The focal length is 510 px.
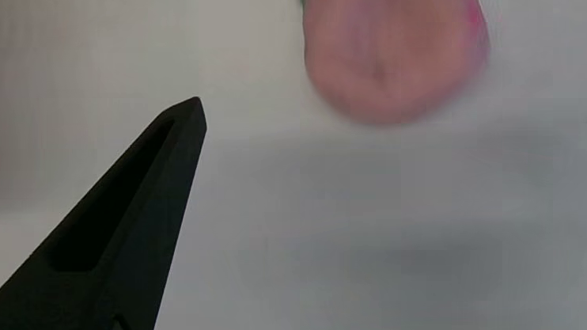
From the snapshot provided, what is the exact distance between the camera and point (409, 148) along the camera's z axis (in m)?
0.21

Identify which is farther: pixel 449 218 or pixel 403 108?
pixel 449 218

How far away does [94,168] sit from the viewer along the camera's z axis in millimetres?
229

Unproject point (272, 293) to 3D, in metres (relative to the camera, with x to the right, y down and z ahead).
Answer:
(-0.008, 0.054, 0.225)

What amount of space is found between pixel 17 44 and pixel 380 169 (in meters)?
0.16

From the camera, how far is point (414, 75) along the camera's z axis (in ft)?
0.54

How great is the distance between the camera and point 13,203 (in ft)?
0.77

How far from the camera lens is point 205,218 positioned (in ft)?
0.74

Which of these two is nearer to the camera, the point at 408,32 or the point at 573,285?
the point at 408,32

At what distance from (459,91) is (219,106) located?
0.330 feet

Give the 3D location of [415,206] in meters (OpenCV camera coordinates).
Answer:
(0.052, 0.017, 0.212)

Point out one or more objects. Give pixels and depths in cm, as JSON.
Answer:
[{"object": "peach", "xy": [394, 29], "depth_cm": 16.3}]

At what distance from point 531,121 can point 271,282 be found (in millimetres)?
129

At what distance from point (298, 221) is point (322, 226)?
1.0 cm

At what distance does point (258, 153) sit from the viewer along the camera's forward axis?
21.9 cm

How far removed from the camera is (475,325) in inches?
8.45

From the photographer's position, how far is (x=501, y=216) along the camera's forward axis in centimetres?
20.8

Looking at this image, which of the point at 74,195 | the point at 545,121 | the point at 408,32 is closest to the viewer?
the point at 408,32
